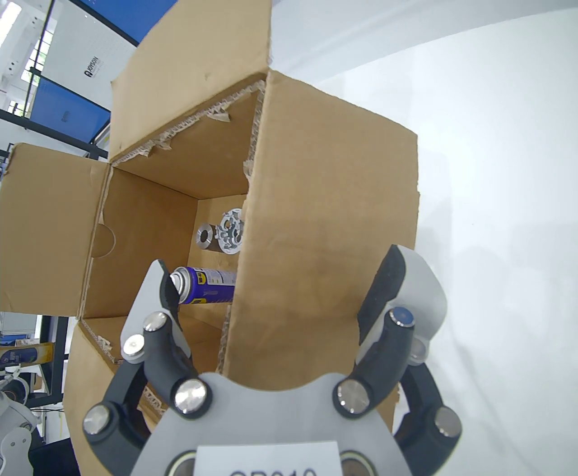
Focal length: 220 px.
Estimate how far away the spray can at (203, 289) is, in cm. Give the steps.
True size ≈ 4.1 cm
Opposite edges: (203, 268), (203, 304)
Size in pixels = 304 - 268 = 36 px
Distance = focal length × true size / size in pixels = 220 × 4.1 / 36 = 25.1 cm
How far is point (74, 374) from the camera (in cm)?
24.6
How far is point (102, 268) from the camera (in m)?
0.307
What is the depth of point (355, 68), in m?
0.273
